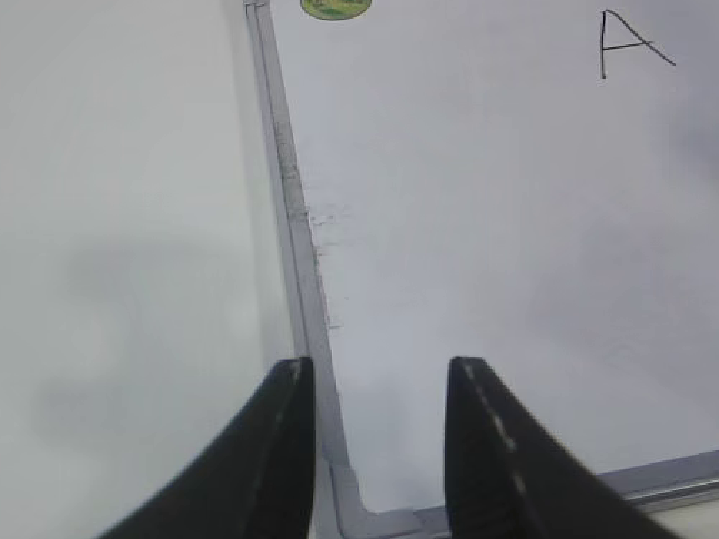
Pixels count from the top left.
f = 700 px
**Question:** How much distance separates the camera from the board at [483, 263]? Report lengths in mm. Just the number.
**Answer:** 385

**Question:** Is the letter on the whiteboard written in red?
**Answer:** No, the letter is written in black.

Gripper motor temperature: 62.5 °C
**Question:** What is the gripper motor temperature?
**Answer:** 62.5 °C

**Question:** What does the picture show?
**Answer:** A whiteboard with a grey frame lies on a pale surface, with a handwritten letter on it, part of a green object at the top edge, and two dark gripper fingers in front.

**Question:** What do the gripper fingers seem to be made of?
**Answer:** They look like black plastic or rubber.

